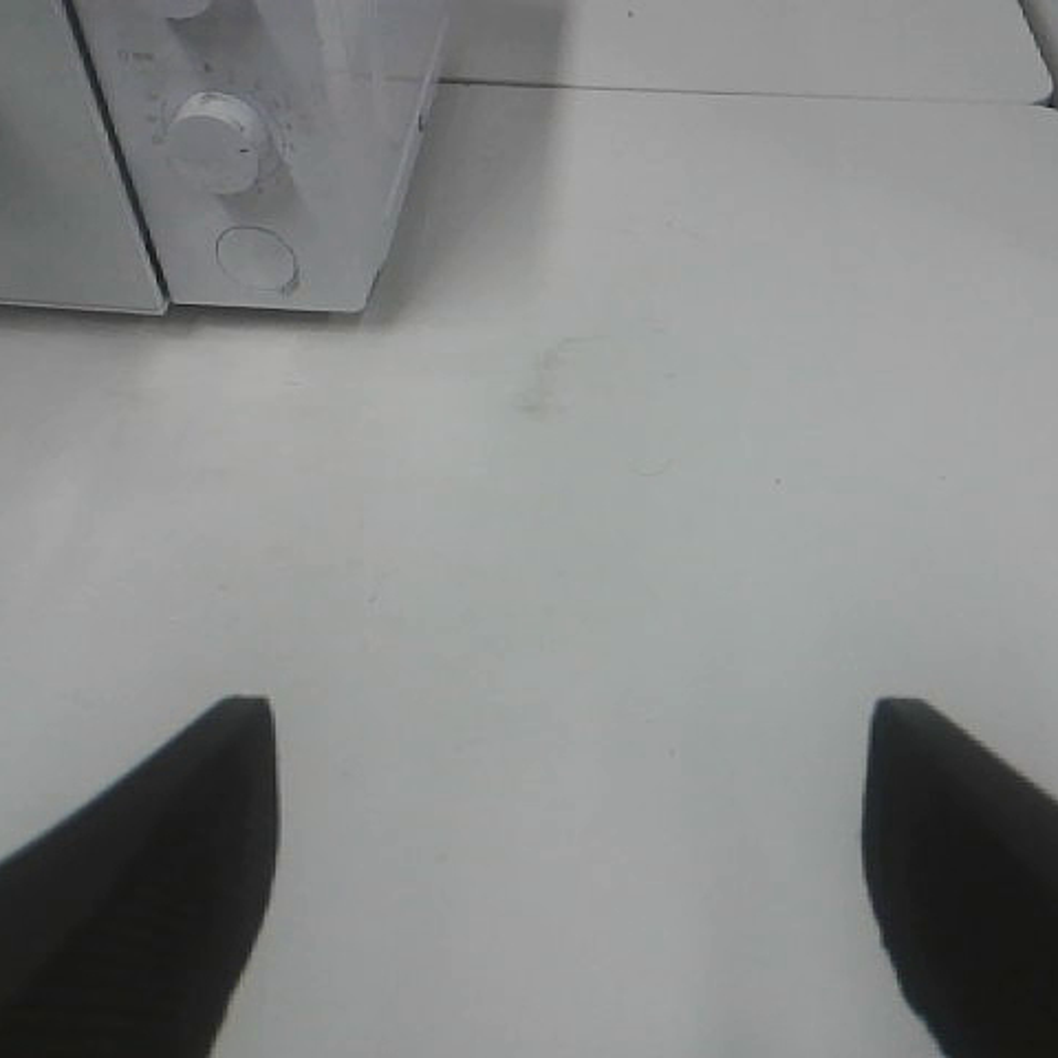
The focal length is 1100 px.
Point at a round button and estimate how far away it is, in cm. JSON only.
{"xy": [254, 254], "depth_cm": 50.0}
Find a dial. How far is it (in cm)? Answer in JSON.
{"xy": [219, 148], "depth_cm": 44.2}
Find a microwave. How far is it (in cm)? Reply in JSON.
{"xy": [122, 155], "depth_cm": 46.9}
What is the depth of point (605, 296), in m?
0.562
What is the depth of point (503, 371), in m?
0.523
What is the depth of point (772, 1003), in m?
0.333
